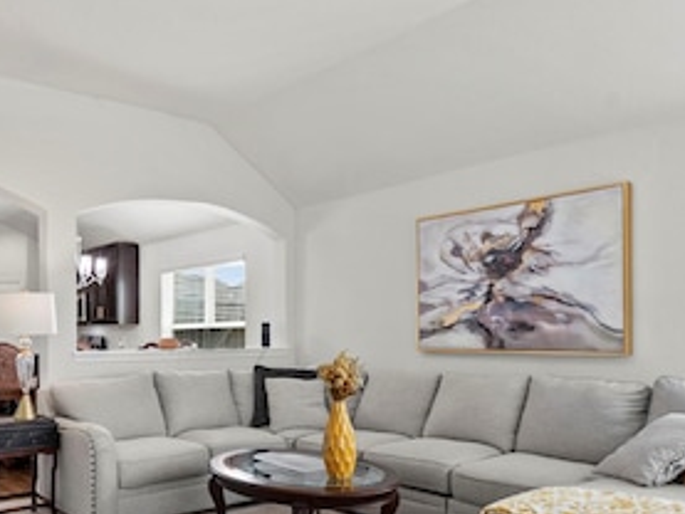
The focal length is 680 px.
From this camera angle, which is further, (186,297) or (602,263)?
(186,297)

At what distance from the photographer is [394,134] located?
194 inches

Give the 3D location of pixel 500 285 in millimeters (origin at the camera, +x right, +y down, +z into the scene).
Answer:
(1023, 216, 4691)

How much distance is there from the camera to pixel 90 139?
4775 millimetres

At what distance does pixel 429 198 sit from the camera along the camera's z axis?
5.21 m

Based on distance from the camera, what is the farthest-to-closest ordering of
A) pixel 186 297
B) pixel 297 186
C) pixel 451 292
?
pixel 186 297
pixel 297 186
pixel 451 292

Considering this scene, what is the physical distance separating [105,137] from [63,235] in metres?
0.81

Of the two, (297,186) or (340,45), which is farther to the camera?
(297,186)

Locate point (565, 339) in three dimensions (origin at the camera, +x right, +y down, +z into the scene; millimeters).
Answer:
(1348, 538, 4366)

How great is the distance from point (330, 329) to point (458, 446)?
1964 mm

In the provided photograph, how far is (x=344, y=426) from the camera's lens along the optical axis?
10.6ft

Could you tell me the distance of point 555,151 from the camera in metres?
4.56

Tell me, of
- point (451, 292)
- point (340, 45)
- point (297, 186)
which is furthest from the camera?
point (297, 186)

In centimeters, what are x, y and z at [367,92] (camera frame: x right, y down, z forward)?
(13, -104, 463)

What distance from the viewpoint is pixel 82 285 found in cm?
890

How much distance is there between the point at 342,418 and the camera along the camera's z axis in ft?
10.7

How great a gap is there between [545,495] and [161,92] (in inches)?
142

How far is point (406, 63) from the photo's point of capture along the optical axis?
4297mm

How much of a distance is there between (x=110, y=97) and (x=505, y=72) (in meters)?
2.66

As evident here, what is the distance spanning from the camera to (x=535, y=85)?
4.18 meters

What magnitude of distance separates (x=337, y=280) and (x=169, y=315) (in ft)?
11.4

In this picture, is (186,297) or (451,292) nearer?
(451,292)

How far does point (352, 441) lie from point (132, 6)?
8.09ft
